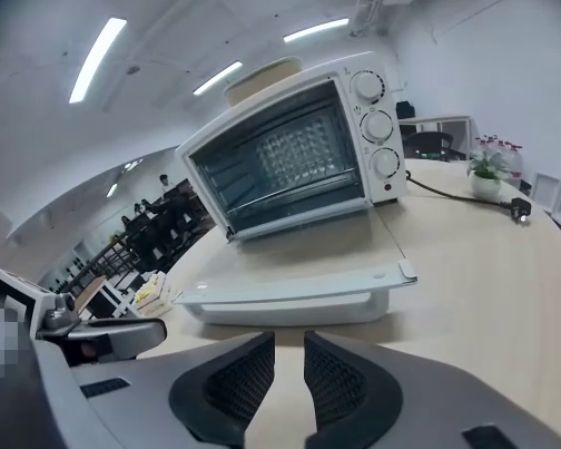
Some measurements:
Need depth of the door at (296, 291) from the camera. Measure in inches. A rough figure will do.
It's roughly 6 inches from the lens.

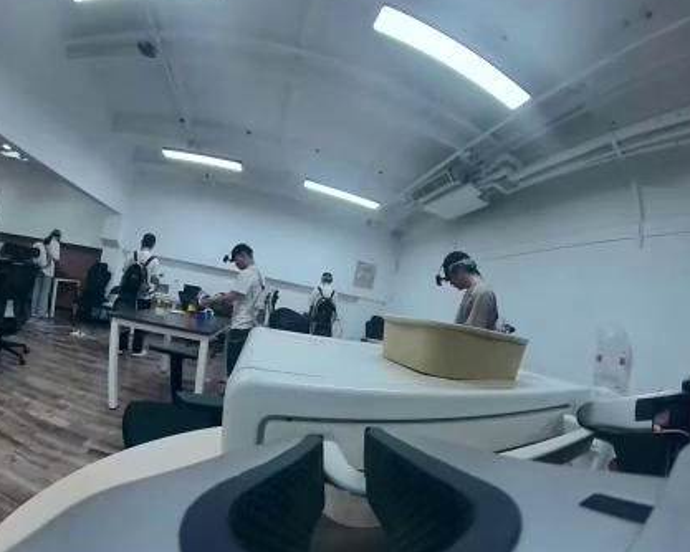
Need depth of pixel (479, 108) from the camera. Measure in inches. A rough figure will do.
It's roughly 88 inches from the lens.

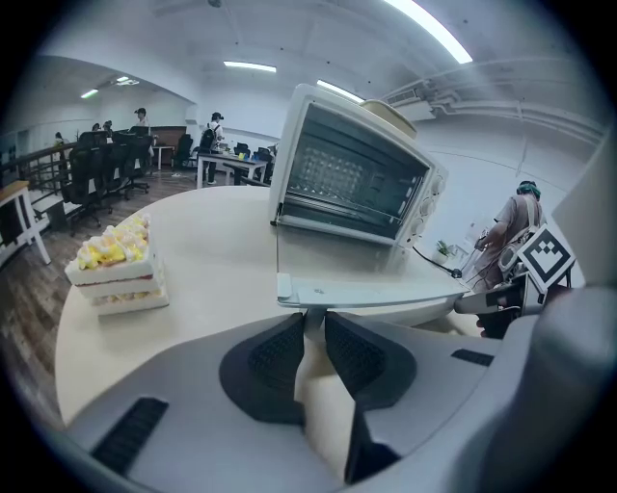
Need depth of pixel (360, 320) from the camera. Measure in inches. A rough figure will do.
It's roughly 4 inches from the lens.

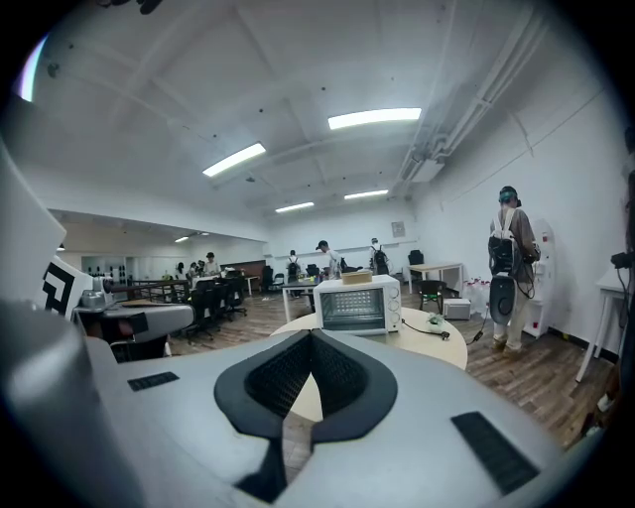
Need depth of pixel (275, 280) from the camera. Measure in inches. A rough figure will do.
It's roughly 216 inches from the lens.

